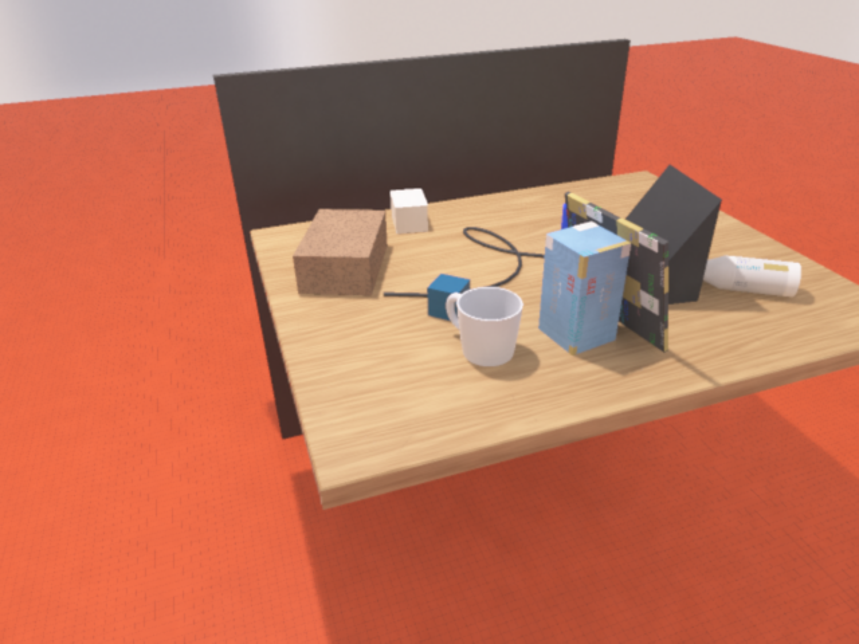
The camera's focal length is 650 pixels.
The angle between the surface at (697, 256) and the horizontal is 90 degrees.
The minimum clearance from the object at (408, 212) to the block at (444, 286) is 23.3 centimeters.
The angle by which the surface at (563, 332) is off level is 90 degrees.
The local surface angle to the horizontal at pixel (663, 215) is 55 degrees.
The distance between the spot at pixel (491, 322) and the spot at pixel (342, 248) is 28.7 centimeters.
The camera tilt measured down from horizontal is 33 degrees.
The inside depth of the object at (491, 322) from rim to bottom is 6.8 centimeters.
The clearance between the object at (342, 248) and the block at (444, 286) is 9.8 centimeters.
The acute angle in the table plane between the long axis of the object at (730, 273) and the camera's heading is 73 degrees.
